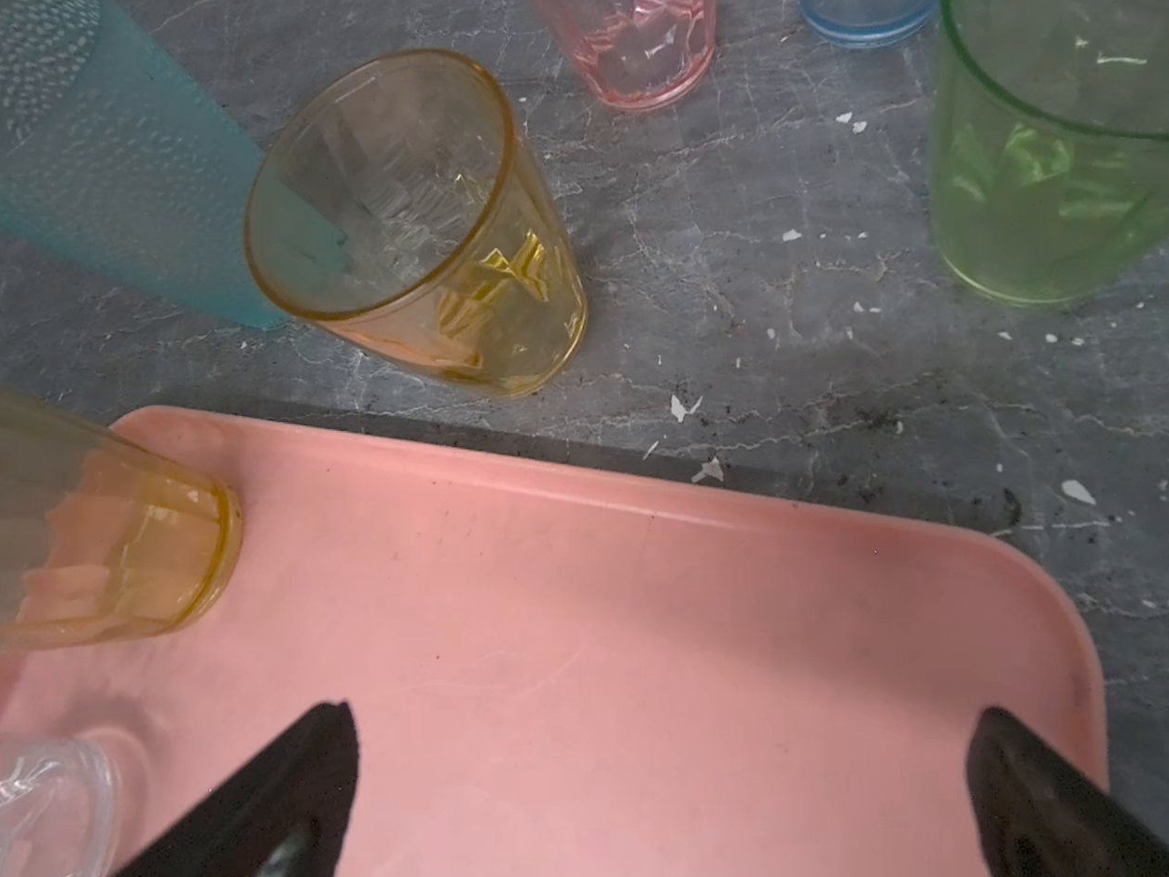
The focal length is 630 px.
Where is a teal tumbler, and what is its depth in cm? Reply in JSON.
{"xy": [62, 132], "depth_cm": 18.4}
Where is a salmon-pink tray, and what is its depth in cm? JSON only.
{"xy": [665, 688], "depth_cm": 19.3}
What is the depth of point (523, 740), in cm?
19.8
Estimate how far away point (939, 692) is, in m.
0.175
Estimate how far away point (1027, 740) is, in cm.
8.1
